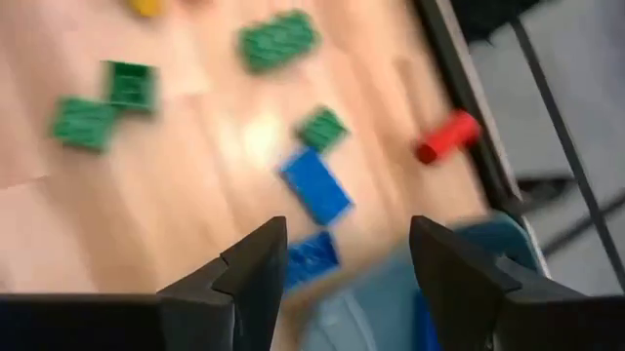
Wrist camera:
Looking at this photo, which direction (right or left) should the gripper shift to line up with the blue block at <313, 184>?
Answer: left
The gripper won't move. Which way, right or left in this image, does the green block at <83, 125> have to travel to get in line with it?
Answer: right
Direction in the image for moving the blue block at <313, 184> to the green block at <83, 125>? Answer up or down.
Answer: up
